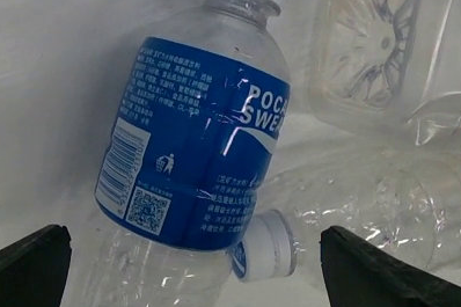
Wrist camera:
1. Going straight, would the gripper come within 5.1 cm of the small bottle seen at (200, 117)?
Yes.
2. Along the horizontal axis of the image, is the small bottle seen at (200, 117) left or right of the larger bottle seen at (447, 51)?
Left.
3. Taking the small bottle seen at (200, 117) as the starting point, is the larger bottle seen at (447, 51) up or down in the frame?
Up.
